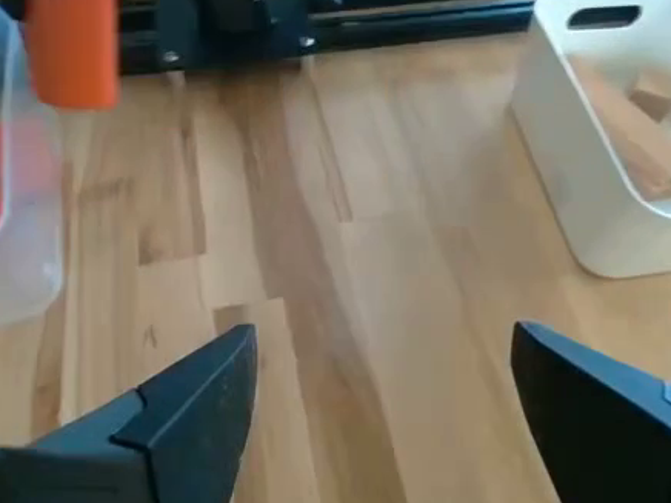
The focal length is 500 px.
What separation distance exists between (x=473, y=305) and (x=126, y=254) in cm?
22.7

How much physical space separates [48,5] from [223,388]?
15.4cm

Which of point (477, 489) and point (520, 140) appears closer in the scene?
point (477, 489)

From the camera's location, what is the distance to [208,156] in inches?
14.59

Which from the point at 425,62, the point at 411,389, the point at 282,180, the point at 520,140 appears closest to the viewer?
the point at 411,389

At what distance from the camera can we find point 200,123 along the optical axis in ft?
1.269

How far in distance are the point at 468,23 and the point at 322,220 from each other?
241 millimetres

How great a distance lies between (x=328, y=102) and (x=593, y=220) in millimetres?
217

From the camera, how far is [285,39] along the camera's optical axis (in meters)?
0.400

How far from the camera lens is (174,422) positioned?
2.62 inches

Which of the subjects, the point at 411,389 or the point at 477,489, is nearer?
the point at 477,489

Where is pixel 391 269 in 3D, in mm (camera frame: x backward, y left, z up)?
(-328, -37, -12)

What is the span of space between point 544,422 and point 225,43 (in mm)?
381

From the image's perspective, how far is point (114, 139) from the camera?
0.376 m

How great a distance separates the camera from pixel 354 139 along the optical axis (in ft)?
1.260

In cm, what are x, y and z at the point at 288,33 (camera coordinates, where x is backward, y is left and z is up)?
(-40.2, 3.7, 17.6)

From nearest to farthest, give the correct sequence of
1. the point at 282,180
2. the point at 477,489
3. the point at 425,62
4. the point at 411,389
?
1. the point at 477,489
2. the point at 411,389
3. the point at 282,180
4. the point at 425,62

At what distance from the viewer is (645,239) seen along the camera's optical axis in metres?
0.279

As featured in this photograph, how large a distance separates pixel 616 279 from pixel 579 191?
0.067 m

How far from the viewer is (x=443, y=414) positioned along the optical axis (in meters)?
0.282

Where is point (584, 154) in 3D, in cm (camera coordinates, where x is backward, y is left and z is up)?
(-30.5, -15.4, 6.0)

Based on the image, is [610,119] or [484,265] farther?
[610,119]

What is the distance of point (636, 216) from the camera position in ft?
0.880
